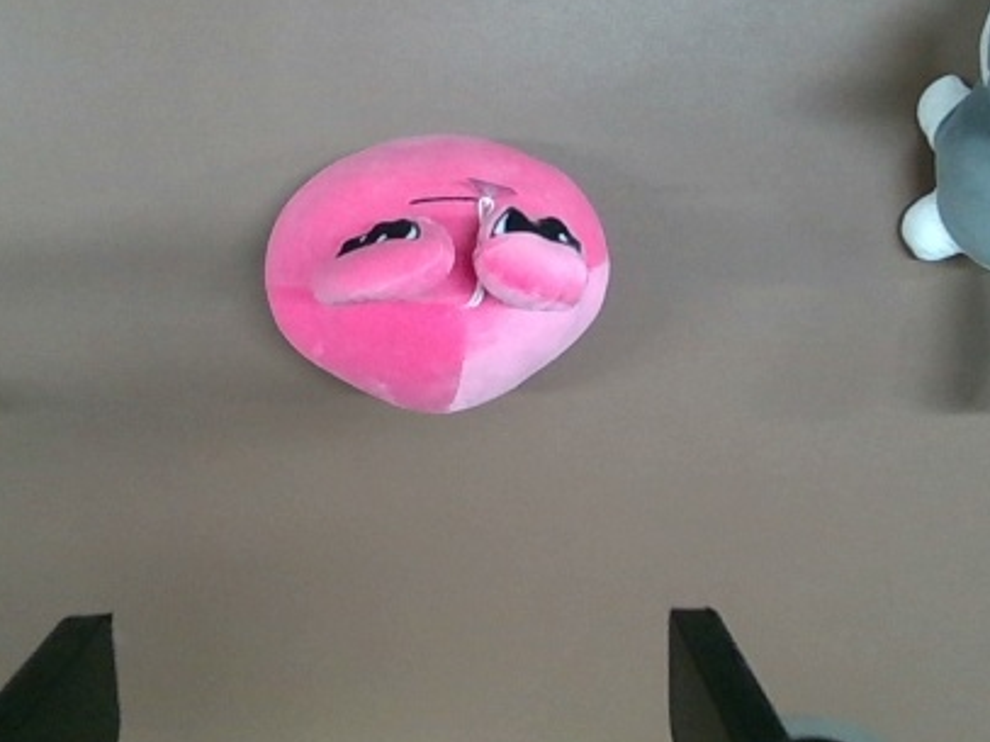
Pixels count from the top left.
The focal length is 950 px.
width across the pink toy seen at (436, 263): 0.17 metres
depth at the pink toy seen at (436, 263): 0.41 metres
